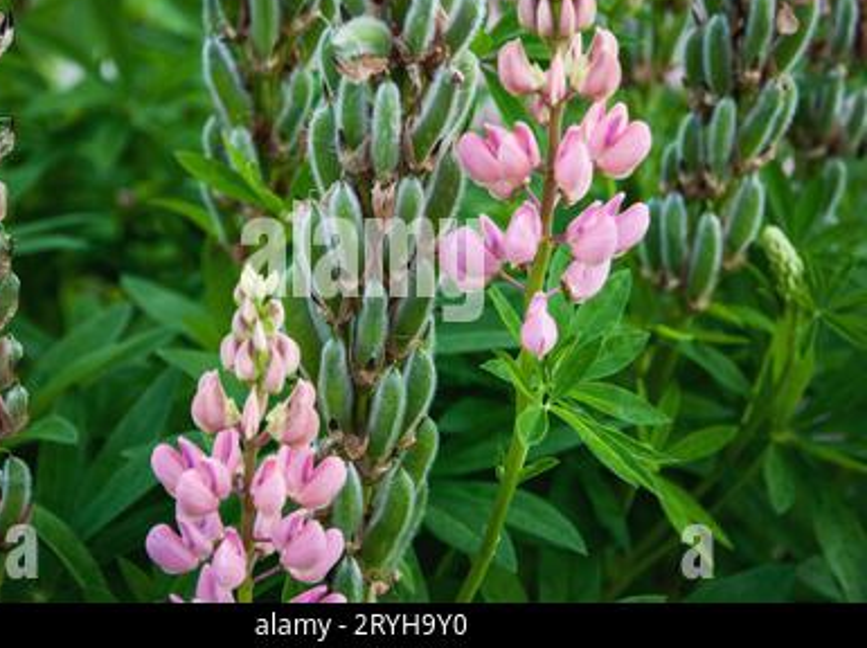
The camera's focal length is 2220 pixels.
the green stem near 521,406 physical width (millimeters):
6
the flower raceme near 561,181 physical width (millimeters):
55
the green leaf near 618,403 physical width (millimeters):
9
